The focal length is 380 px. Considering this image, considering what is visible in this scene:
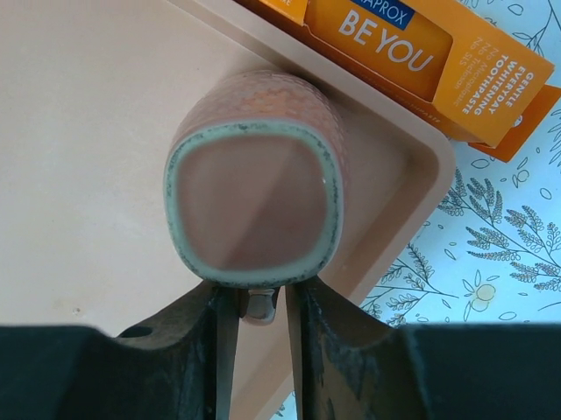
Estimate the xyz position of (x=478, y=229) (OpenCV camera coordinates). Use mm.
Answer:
(106, 11, 206)

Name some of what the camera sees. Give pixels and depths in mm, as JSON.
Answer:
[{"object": "pink tray", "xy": [21, 175], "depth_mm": 179}, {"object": "orange box", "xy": [407, 52], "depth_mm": 157}]

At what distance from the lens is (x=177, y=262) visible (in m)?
0.194

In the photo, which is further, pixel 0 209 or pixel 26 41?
pixel 0 209

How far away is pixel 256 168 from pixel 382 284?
146 millimetres

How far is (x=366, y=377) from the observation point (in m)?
0.048

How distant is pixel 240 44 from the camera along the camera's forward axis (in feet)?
0.527

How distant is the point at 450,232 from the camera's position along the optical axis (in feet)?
0.677

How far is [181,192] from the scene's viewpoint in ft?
0.316

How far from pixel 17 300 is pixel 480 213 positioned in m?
0.255

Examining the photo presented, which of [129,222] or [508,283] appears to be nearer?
[129,222]

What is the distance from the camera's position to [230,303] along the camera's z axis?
0.376 ft

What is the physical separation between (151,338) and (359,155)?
136mm

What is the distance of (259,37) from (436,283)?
6.30 inches

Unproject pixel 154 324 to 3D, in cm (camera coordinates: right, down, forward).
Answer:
(-2.6, 2.4, 7.8)

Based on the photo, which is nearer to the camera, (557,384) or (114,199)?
(557,384)

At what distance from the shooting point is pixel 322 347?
2.52 inches

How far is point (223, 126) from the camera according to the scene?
3.69 inches
